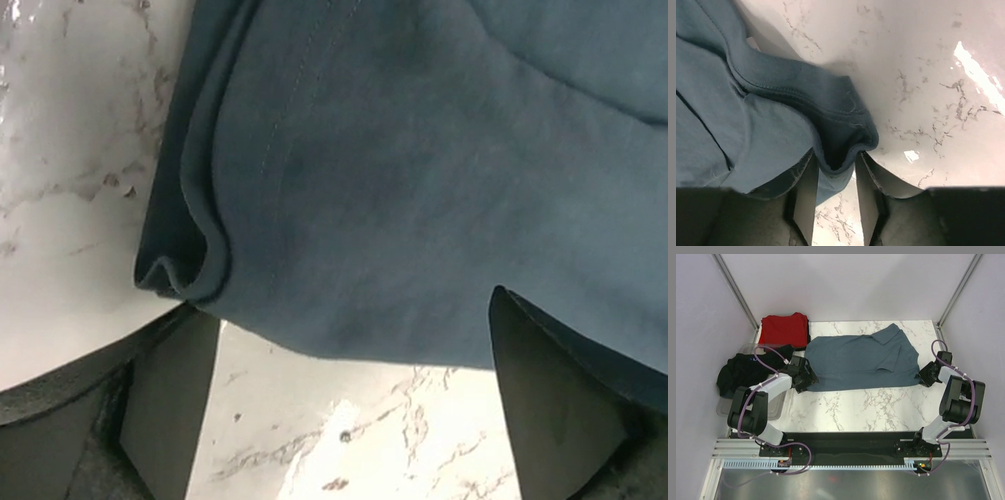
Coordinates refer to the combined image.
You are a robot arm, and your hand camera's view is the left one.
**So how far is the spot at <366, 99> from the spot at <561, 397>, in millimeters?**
90

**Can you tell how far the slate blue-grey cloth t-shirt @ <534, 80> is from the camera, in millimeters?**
160

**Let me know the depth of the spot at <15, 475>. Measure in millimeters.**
65

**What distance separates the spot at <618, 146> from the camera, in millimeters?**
180

